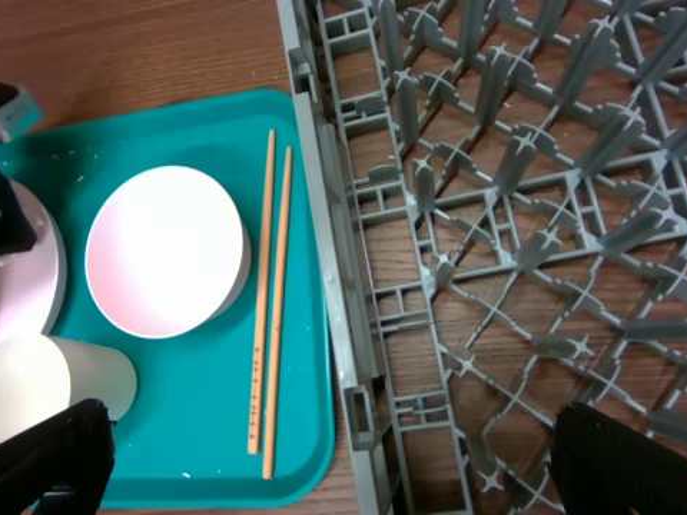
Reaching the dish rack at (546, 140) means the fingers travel 13.6 centimetres right, 1.5 centimetres up and 22.9 centimetres forward.
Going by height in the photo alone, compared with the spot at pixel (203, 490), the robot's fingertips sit higher.
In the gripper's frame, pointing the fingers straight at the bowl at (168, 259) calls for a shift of 12.7 centimetres left and 8.0 centimetres down.
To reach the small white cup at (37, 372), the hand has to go left.
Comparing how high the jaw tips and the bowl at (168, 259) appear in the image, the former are lower.
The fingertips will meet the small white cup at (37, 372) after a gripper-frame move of 18.1 centimetres left, 11.2 centimetres down and 15.5 centimetres forward.
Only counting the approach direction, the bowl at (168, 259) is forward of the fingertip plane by 25.1 centimetres.
